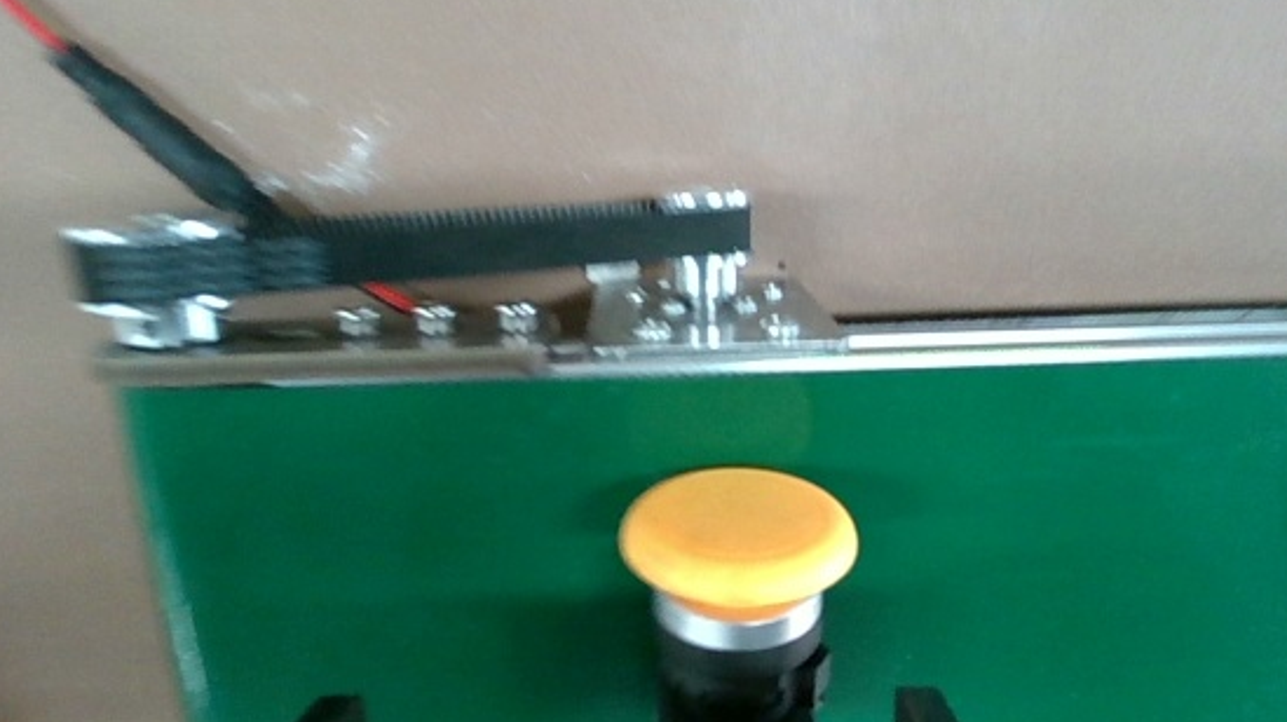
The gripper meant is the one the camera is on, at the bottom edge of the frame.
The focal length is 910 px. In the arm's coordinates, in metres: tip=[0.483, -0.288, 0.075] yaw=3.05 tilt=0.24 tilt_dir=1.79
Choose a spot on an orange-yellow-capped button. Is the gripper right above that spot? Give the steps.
Orange-yellow-capped button: at (744, 545)
Where the gripper would land: (633, 653)
Error right in the picture ≈ 0.020 m
Error up in the picture ≈ 0.031 m
Picture right, in the arm's axes = (cos(yaw), sin(yaw)) = (cos(3.05), sin(3.05)) = (-0.996, 0.091)
Picture up, in the arm's axes = (-sin(yaw), cos(yaw)) = (-0.091, -0.996)
Move = error right · picture right + error up · picture up = 0.020 · (-0.996, 0.091) + 0.031 · (-0.091, -0.996) = (-0.023, -0.029) m
Goal = tip + move = (0.483, -0.288) + (-0.023, -0.029) = (0.460, -0.317) m
Length of the move = √((-0.023)² + (-0.029)²) = 0.037 m
Lined up (within 0.02 m)? 0.037 ≥ 0.02, so no
